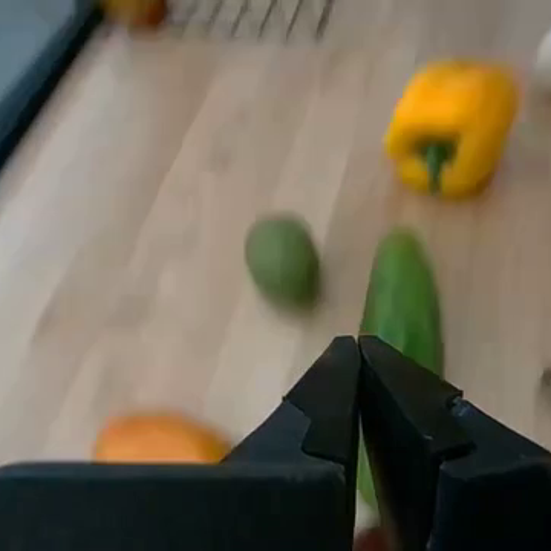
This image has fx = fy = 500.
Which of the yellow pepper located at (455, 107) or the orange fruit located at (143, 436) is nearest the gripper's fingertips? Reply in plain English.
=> It's the orange fruit that's closer.
